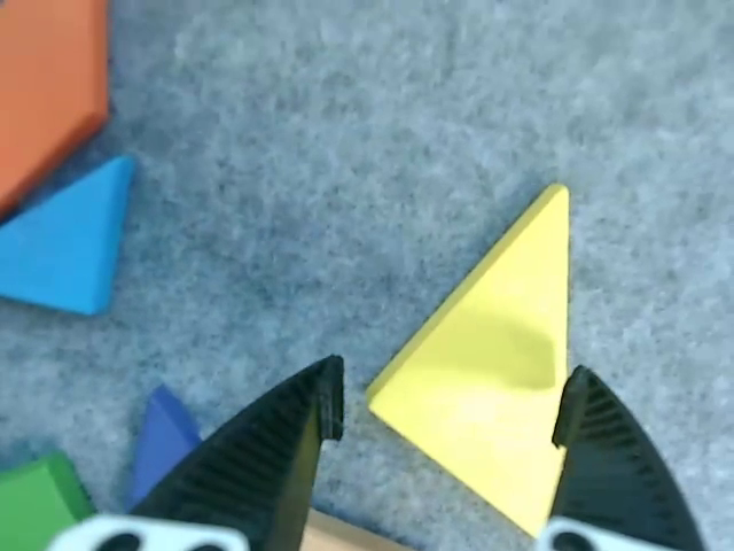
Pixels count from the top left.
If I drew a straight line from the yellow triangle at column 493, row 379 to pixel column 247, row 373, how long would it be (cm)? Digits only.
6.0

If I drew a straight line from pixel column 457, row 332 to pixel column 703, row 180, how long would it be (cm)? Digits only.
7.1

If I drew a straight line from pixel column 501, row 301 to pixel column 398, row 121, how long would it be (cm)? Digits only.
4.9

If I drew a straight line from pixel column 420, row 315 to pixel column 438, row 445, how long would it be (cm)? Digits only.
3.3

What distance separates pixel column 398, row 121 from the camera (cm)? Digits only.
11.8

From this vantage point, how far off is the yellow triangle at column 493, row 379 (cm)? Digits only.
12.7

